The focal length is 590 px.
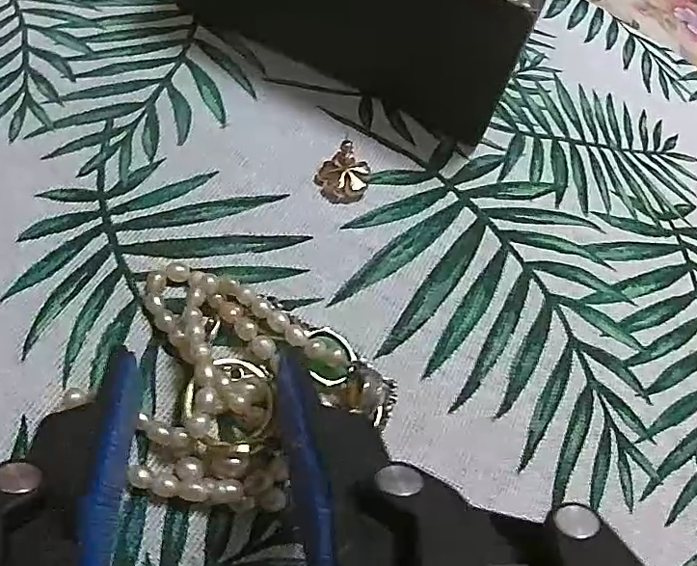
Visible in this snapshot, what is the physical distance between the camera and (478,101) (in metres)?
0.180

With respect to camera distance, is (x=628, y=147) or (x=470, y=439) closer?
(x=470, y=439)

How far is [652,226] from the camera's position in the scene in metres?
0.199

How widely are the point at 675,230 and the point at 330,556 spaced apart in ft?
0.613

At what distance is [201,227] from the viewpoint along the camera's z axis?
15.8cm

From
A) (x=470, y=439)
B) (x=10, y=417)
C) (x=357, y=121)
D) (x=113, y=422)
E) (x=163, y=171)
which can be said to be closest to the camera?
(x=113, y=422)

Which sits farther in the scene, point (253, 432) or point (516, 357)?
point (516, 357)

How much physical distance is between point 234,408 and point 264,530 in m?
0.029

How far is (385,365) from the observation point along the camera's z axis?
0.488 feet

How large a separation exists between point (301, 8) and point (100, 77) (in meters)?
0.073

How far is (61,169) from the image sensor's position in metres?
0.158

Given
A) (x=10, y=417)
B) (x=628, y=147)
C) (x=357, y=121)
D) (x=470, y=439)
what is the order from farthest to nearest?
(x=628, y=147)
(x=357, y=121)
(x=470, y=439)
(x=10, y=417)

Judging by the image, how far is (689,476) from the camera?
150mm

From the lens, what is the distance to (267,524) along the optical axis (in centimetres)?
12.2

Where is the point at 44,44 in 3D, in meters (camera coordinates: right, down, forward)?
(-0.109, -0.088, 0.185)

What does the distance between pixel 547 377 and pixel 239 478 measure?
0.282 feet

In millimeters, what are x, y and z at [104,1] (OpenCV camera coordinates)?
(-95, -114, 205)

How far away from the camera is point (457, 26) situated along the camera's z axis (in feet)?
0.536

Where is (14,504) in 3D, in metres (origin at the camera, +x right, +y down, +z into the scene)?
(-0.041, 0.030, 0.064)

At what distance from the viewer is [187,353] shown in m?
0.136

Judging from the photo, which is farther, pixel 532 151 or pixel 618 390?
pixel 532 151

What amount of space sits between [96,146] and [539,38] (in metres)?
0.202

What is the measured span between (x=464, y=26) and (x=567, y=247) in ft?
0.246
